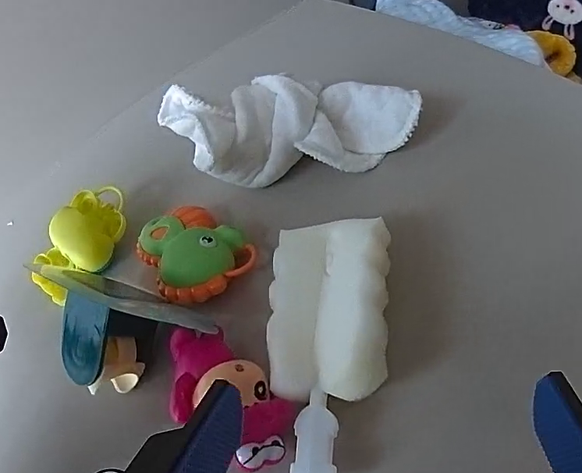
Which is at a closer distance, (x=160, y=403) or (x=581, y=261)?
(x=581, y=261)

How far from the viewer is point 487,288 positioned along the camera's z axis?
19.4 centimetres

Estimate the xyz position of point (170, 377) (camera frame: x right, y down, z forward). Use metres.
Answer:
(-0.061, 0.067, 0.222)

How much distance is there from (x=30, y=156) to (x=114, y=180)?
12.1 cm

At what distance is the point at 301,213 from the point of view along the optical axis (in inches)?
10.20

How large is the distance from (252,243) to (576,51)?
359 mm

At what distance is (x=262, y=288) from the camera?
23.6 cm

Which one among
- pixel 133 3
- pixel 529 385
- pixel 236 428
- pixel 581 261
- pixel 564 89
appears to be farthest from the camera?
pixel 133 3

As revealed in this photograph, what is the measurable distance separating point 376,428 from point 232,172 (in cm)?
15.4

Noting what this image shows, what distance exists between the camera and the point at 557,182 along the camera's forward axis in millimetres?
216

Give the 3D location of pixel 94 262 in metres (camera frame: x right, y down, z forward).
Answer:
(-0.121, 0.014, 0.274)

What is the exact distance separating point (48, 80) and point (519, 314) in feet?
1.33

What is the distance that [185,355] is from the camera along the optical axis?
0.19 meters

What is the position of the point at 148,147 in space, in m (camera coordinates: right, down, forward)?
(-0.114, -0.069, 0.363)

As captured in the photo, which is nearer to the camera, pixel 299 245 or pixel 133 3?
pixel 299 245

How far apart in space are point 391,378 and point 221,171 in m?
0.14

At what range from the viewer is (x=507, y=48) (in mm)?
352

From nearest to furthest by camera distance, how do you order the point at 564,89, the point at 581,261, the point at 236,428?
the point at 236,428, the point at 581,261, the point at 564,89

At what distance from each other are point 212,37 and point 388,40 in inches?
7.09

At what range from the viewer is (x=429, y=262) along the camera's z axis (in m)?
0.21

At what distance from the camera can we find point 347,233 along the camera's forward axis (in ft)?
0.66

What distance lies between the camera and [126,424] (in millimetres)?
212

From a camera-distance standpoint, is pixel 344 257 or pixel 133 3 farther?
pixel 133 3
